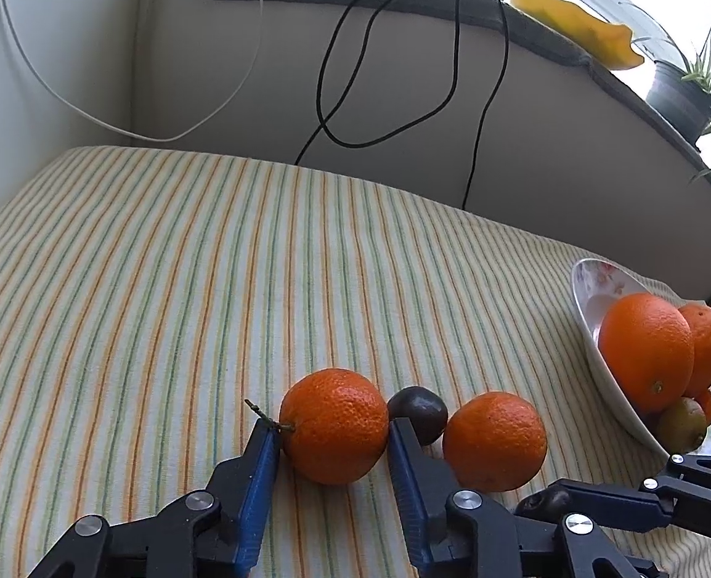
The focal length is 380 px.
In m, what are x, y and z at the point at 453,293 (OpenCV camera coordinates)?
(0.055, 0.002, 0.208)

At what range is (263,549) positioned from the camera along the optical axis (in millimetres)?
91

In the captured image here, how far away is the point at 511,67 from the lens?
0.330 metres

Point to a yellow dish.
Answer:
(575, 24)

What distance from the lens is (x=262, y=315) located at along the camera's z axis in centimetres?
15.8

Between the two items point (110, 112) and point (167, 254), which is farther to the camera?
point (110, 112)

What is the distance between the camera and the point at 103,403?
4.23 inches

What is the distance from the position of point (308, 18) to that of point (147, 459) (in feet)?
1.205

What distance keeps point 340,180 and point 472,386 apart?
0.551ft

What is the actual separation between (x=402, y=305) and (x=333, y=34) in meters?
0.280

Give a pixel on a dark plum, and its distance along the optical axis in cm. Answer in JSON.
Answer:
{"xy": [421, 406], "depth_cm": 13.0}

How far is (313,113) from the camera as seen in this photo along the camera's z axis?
0.350m

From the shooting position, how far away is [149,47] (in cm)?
28.7

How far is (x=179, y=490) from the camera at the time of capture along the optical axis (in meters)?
0.096

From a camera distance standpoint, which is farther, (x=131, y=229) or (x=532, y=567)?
(x=131, y=229)

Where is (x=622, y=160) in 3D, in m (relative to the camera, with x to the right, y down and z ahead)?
(0.367, -0.187, 0.404)

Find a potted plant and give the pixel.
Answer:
(683, 98)

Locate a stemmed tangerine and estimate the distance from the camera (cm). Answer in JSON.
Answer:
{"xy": [333, 426], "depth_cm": 10.1}

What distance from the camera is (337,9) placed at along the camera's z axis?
0.287m

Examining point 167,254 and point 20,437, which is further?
point 167,254

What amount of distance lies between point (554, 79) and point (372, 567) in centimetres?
46.3
